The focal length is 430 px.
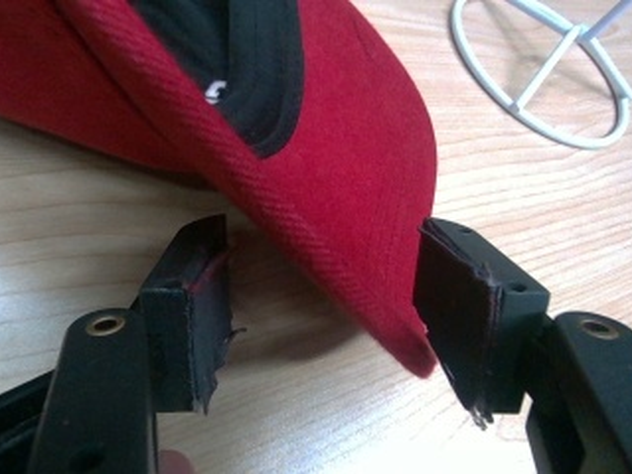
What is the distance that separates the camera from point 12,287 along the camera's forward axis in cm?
11.9

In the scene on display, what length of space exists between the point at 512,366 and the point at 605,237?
0.652 feet

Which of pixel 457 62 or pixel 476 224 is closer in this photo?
pixel 476 224

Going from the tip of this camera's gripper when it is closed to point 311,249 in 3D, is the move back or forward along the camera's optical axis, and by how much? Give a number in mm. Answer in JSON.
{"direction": "back", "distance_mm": 29}

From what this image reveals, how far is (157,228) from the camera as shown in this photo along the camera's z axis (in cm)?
14.4

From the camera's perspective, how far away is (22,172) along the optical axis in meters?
0.134

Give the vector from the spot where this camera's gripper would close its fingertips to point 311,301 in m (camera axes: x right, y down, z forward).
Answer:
(-0.004, 0.017, 0.043)

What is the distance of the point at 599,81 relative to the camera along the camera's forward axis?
0.321m

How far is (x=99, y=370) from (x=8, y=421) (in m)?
0.018

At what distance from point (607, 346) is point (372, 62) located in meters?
0.181

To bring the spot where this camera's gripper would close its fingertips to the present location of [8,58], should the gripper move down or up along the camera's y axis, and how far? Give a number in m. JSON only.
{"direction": "up", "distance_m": 0.051}

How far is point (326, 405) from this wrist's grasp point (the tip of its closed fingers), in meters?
0.057

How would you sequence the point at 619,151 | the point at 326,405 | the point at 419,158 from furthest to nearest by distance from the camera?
1. the point at 619,151
2. the point at 419,158
3. the point at 326,405

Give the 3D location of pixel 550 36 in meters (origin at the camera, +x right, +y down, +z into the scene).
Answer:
(0.171, -0.147, 0.325)

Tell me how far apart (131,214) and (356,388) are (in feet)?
0.321

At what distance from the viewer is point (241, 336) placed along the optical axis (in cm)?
14.0

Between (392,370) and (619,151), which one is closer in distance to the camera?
(392,370)

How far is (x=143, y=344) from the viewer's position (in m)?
0.064

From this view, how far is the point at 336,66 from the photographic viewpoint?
0.650 ft

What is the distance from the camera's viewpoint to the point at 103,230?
0.137m

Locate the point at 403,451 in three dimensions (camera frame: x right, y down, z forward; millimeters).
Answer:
(29, 71, 144)

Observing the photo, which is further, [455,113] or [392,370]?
[455,113]

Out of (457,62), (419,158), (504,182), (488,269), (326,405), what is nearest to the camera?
(488,269)

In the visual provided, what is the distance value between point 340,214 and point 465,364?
8.5 centimetres

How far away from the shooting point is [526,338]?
0.079 meters

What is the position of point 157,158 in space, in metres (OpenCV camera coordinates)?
(-0.054, -0.026, 0.140)

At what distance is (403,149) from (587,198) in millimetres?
124
